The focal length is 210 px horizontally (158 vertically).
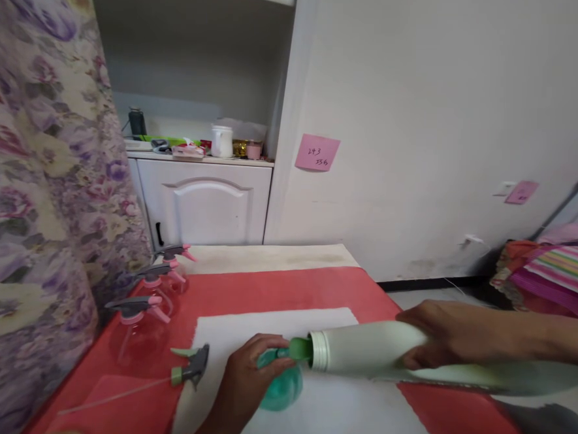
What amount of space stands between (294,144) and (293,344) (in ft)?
2.211

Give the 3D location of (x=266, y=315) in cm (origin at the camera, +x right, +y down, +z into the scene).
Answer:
(-5.4, 30.8, 50.4)

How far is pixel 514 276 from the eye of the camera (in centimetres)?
116.5

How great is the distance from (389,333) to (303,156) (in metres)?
0.649

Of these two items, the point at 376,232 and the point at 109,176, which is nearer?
the point at 109,176

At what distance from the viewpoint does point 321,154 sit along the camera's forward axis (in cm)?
73.6

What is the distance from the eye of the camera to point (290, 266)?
2.470 feet

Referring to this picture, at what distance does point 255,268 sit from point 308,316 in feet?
0.894

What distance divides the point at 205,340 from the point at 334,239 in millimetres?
687

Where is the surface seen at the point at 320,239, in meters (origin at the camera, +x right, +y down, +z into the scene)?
(0.136, 0.131, 0.942)

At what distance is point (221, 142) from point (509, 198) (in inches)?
54.20

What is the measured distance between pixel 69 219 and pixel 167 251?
23.3 cm

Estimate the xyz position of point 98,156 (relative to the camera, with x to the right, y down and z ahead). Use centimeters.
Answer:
(-42.9, -18.1, 45.2)

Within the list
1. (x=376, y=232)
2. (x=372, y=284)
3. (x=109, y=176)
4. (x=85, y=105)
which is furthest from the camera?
(x=376, y=232)

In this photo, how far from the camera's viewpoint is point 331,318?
0.520 meters

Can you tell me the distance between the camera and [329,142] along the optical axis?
722 mm

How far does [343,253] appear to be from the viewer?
897 millimetres

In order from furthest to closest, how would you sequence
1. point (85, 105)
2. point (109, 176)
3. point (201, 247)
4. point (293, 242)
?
point (293, 242) > point (201, 247) > point (109, 176) > point (85, 105)

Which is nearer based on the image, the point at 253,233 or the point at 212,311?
the point at 212,311

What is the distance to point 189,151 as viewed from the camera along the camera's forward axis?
0.619 meters

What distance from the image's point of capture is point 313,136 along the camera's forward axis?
0.691m

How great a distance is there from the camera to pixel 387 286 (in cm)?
153.5
